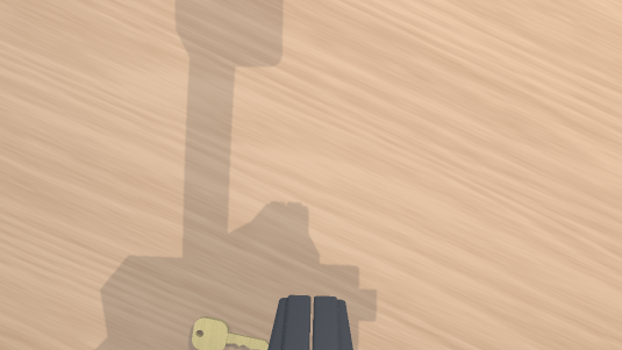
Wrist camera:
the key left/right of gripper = left
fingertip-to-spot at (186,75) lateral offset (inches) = left: 2.6
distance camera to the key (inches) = 9.3
